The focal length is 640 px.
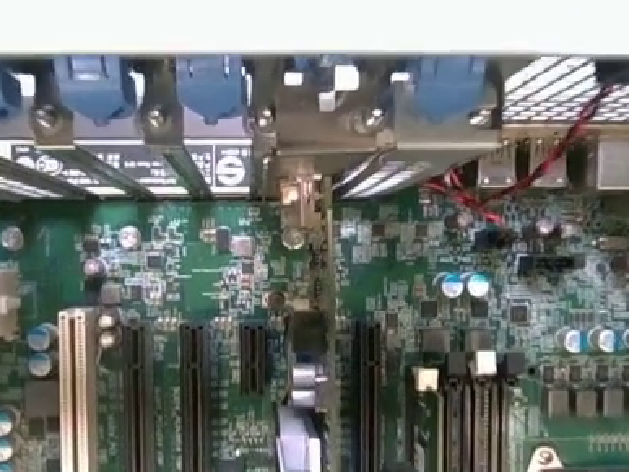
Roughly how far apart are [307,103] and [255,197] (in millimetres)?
108

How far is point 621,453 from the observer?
24.0 cm

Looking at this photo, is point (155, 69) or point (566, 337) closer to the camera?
point (155, 69)

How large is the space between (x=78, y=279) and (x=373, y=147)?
13.9cm

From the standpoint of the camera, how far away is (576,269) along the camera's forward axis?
241 millimetres

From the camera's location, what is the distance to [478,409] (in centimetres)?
23.3

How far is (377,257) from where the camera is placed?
23.4cm

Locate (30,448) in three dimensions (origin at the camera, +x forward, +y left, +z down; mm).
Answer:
(216, 101, 75)

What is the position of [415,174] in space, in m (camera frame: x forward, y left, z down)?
(0.164, -0.025, -0.015)

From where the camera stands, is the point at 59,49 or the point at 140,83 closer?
the point at 59,49

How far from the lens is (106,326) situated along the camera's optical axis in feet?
0.714

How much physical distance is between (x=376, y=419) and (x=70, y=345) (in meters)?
0.110

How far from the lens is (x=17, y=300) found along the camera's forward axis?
0.214 m

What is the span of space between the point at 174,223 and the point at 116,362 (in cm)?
5.3

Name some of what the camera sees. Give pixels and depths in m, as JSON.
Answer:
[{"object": "green motherboard", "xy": [171, 277], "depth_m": 0.226}]

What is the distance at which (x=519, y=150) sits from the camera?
22.6cm

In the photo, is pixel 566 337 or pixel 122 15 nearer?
pixel 122 15

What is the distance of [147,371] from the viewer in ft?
0.724
